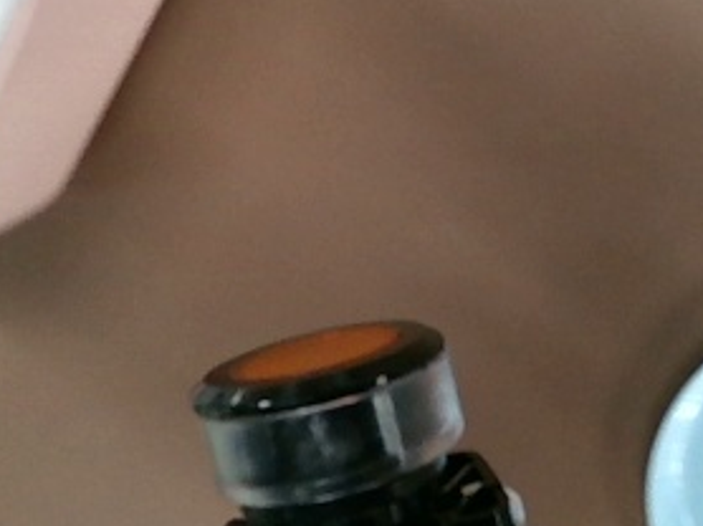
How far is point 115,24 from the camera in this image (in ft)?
1.18

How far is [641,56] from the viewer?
13.78 inches

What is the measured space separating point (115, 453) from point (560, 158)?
0.27m

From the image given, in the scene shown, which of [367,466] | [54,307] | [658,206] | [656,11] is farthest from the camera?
[54,307]

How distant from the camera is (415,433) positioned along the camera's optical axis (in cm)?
13.3

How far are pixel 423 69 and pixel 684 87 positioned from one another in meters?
0.10

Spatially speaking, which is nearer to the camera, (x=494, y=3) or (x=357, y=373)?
(x=357, y=373)

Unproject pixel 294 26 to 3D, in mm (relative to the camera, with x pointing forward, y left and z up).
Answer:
(395, 22, 95)

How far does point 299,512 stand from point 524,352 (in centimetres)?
28.5

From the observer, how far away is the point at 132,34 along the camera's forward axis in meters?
0.39

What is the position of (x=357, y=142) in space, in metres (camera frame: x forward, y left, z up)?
(0.402, -0.003, 0.049)

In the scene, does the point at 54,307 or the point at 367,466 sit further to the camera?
the point at 54,307

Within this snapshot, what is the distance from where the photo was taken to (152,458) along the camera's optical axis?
0.49 m

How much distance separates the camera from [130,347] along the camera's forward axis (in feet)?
1.56

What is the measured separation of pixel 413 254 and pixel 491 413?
77 mm

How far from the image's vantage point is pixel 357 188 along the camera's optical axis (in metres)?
0.41

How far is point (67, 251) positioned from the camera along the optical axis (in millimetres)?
471

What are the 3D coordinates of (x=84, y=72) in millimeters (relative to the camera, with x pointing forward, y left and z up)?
(364, 95, 69)

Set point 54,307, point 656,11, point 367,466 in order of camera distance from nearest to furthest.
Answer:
point 367,466
point 656,11
point 54,307

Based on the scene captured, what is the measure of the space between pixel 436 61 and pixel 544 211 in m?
0.07

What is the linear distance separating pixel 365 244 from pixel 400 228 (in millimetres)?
18

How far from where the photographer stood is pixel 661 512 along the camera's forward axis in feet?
1.28
